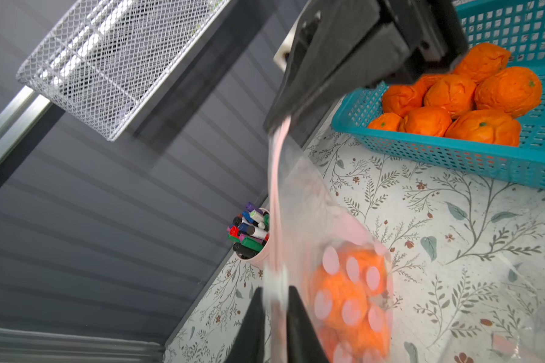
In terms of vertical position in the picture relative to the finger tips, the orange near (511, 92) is further up.
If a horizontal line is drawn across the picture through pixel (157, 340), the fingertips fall above it.
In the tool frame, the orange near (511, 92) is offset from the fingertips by 31.5 centimetres right, 6.4 centimetres up and 22.8 centimetres forward.
